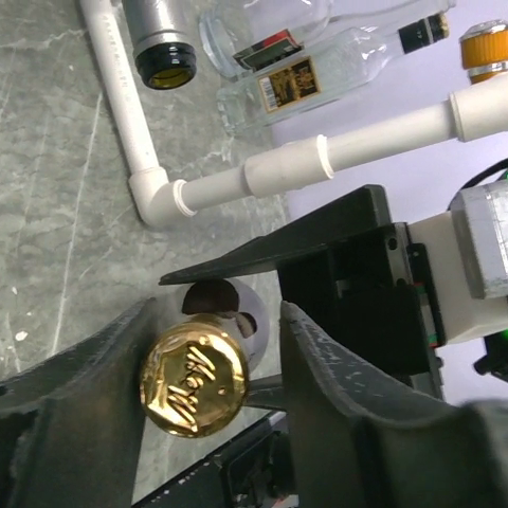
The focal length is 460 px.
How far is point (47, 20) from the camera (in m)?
0.364
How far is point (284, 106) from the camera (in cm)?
56.4
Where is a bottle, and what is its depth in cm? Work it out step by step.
Location: (340, 64)
Endpoints: (320, 42), (344, 94)
Apparent span = √((344 − 320)² + (94 − 42)²) = 57 px
True span ≈ 6.6 cm
Depth = focal length × true span / apparent span = 460 × 6.6 / 57 = 53.3 cm
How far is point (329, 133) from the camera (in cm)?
78.2
